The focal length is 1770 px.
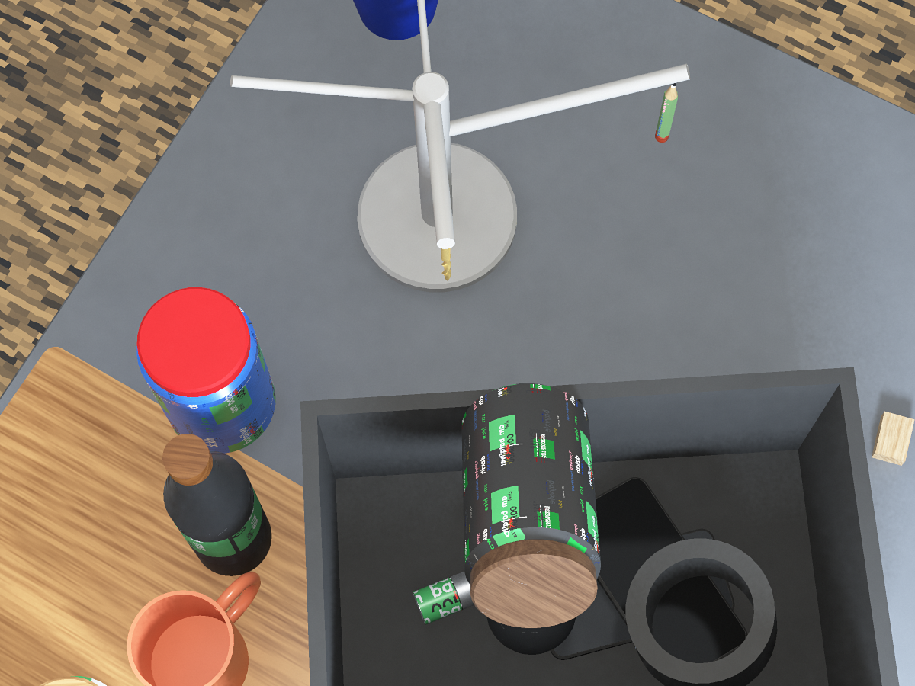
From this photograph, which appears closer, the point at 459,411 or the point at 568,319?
the point at 459,411

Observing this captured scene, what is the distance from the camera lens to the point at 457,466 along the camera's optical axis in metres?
1.352

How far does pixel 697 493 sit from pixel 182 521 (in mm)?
401

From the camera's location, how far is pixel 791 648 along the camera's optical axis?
4.324ft

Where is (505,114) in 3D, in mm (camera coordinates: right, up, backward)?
(34, 163, -1266)

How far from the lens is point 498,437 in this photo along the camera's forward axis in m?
1.160

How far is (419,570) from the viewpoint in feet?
4.397

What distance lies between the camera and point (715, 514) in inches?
53.24

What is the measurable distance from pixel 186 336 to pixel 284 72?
330 mm

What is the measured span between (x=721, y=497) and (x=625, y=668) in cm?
15.2

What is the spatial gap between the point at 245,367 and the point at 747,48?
529mm

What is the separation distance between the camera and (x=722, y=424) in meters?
1.290

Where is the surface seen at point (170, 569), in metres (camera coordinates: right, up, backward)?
(-0.218, -0.172, -1.345)

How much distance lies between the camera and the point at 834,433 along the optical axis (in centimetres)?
123.7

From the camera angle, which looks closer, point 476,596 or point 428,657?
point 476,596

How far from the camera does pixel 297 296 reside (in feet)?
4.652

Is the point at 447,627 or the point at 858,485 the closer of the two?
the point at 858,485
